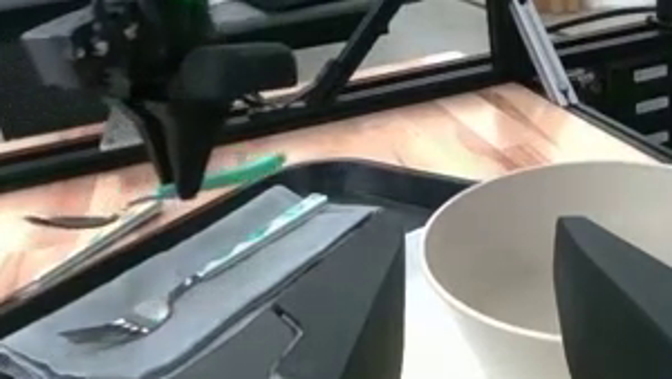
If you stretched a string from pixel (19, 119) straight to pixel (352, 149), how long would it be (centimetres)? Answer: approximately 227.5 cm
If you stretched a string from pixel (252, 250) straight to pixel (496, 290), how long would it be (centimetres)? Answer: approximately 18.7 cm
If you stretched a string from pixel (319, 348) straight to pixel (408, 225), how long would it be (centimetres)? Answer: approximately 46.5 cm
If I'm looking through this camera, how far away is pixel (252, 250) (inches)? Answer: approximately 20.2 in
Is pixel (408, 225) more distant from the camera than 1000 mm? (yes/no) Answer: no
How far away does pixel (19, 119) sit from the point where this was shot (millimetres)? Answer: approximately 2668 mm
